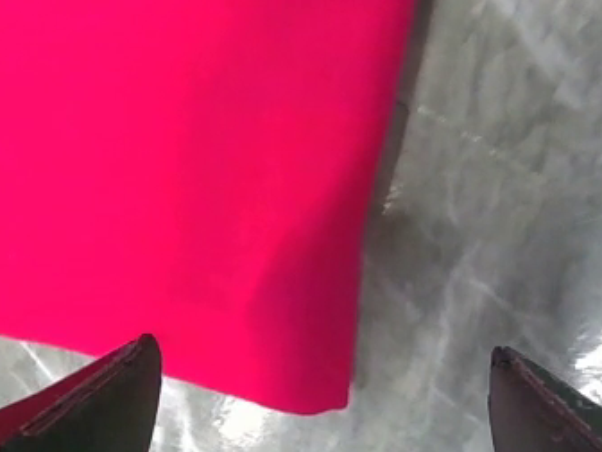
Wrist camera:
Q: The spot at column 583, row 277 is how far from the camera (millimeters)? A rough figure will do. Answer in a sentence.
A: Relative to the camera, the spot at column 583, row 277 sits at a depth of 187 mm.
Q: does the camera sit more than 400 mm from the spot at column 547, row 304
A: No.
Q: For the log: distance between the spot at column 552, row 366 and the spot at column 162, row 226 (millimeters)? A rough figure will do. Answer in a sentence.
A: Measured in 3D, the distance from the spot at column 552, row 366 to the spot at column 162, row 226 is 120 mm.
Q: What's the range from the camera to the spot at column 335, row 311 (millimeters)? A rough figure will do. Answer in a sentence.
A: The camera is separated from the spot at column 335, row 311 by 204 mm.
